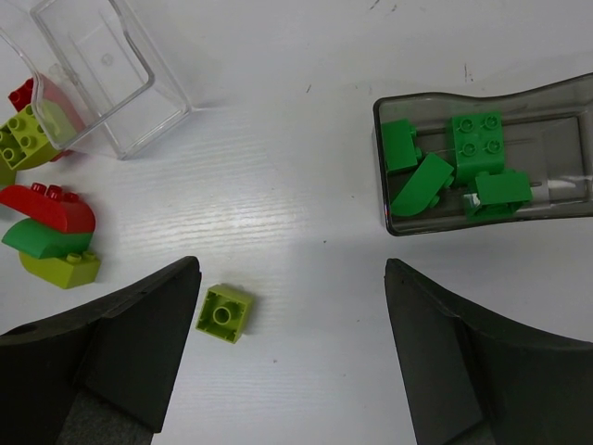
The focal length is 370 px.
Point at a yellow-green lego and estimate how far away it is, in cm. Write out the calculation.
Location: (77, 269)
Edges: (59, 258), (60, 287)
Size in the image = √((60 − 59)² + (287 − 258)²) = 29 px
Real size ≈ 2.1 cm
Depth = focal length × real size / size in the image = 370 × 2.1 / 29 = 26.8 cm
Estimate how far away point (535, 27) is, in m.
0.260
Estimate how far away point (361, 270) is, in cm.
27.3
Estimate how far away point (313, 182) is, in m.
0.277
